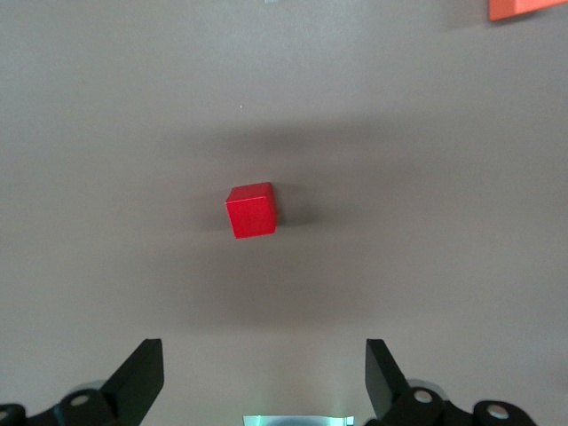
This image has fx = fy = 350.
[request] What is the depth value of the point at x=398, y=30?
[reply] 0.353 meters
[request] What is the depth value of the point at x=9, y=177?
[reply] 0.432 meters
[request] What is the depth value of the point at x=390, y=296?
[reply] 0.488 meters
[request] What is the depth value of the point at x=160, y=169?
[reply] 0.422 meters
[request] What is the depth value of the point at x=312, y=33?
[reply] 0.356 meters
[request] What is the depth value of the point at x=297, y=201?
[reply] 0.434 meters
